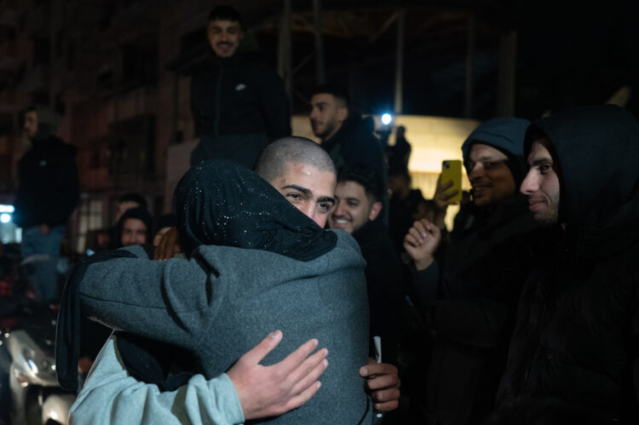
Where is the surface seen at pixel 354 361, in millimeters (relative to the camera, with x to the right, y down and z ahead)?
(108, 455, 1994)

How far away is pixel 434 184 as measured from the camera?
1434cm

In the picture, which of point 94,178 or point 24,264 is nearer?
point 24,264

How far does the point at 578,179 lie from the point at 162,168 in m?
21.2

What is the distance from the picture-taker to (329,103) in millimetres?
4984

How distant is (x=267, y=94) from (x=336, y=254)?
273 centimetres

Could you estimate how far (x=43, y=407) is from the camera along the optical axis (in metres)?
4.33

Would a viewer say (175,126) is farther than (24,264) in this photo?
Yes

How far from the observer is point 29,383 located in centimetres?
446

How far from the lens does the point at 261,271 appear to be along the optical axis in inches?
67.7

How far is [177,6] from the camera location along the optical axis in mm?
20906

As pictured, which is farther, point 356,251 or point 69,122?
point 69,122

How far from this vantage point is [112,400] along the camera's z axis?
176 cm

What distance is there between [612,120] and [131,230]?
15.2 ft

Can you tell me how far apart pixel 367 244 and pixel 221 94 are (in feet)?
5.10

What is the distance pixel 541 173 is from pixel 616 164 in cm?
29

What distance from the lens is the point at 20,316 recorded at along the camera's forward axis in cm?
484

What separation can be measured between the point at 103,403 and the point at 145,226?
443 cm

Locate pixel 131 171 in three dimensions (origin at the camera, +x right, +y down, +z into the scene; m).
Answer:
(-7.03, -1.53, 24.48)

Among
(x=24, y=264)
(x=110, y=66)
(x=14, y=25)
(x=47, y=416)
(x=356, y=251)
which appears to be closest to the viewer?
(x=356, y=251)

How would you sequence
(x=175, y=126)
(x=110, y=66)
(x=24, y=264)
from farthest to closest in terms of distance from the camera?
1. (x=110, y=66)
2. (x=175, y=126)
3. (x=24, y=264)

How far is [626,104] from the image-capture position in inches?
205

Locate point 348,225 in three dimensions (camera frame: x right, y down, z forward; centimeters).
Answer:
(18, 8, 411)
